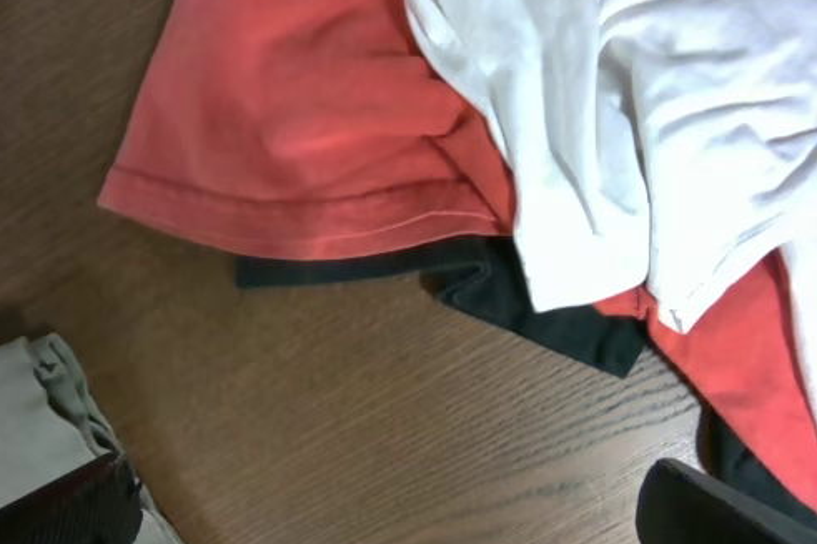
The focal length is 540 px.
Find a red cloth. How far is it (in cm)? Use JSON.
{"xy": [310, 153], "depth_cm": 19.6}
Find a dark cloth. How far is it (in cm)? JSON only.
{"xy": [734, 464], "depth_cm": 20.6}
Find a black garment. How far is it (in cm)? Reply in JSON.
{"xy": [471, 267], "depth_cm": 19.3}
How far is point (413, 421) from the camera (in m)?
0.21
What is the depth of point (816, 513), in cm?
20.8
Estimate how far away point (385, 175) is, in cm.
19.8
